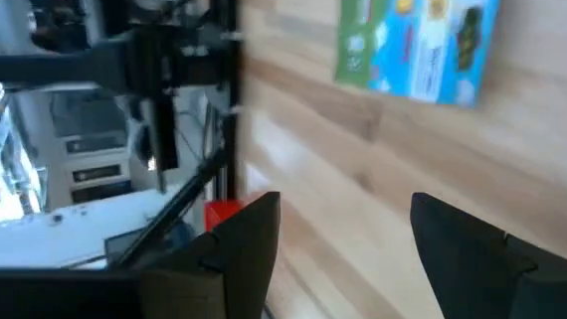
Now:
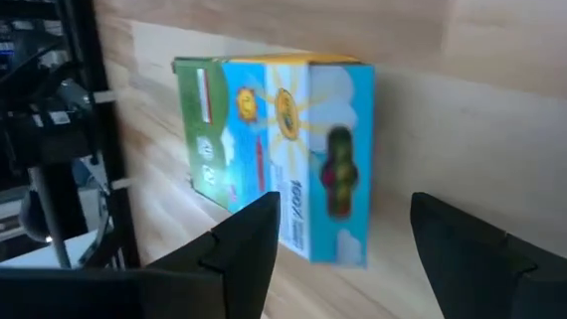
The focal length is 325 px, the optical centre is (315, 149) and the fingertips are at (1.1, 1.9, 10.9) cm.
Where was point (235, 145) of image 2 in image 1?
[388, 33]
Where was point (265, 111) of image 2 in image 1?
[420, 4]
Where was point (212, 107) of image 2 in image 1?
[372, 10]
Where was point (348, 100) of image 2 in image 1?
out of view
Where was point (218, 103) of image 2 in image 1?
[378, 7]
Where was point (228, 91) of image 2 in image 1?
out of view
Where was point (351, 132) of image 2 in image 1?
[483, 9]
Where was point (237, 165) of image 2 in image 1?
[385, 49]
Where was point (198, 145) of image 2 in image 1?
[349, 44]
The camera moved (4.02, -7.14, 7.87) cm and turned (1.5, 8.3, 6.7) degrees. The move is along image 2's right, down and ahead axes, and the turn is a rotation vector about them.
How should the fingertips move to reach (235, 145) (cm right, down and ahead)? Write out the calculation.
Same point in image 1: (388, 33)
Lens distortion: small
Without the rotation = (388, 33) rotated by (-1.5, -8.3, -6.7) degrees = (326, 40)
Parallax in y = 40 − 145 = -105 px
Pixels from centre = 40 − 149 = -109 px
Depth = (focal length × move down − pixels from centre × move ahead) / parallax = (325 × (-7.14) − (-109) × 7.87) / (-105) = (-2320.5 − (-857.83)) / (-105) = -1462.67 / (-105) = 13.9 cm
Right of the camera = (x − centre x) × depth / focal length = (235 − 315) × 13.9 / 325 = -3.4 cm
Down from the camera = (y − centre y) × depth / focal length = (145 − 149) × 13.9 / 325 = -0.2 cm
From the fingertips = (right, down, depth) − fingertips = (-3.4, -0.2, 13.9) − (1.1, 1.9, 10.9) = (-4.5, -2.1, 3.0) cm
Between the fingers? no
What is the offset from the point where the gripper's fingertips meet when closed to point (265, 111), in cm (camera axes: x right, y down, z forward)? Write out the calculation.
Same point in image 1: (420, 4)
Lens distortion: small
Without the rotation = (420, 4) rotated by (-1.5, -8.3, -6.7) degrees = (353, 10)
Parallax in y = 10 − 111 = -101 px
Pixels from centre = 10 − 149 = -139 px
Depth = (focal length × move down − pixels from centre × move ahead) / parallax = (325 × (-7.14) − (-139) × 7.87) / (-101) = (-2320.5 − (-1093.93)) / (-101) = -1226.57 / (-101) = 12.1 cm
Right of the camera = (x − centre x) × depth / focal length = (265 − 315) × 12.1 / 325 = -1.9 cm
Down from the camera = (y − centre y) × depth / focal length = (111 − 149) × 12.1 / 325 = -1.4 cm
From the fingertips = (right, down, depth) − fingertips = (-1.9, -1.4, 12.1) − (1.1, 1.9, 10.9) = (-3.0, -3.3, 1.2) cm
Between the fingers? no
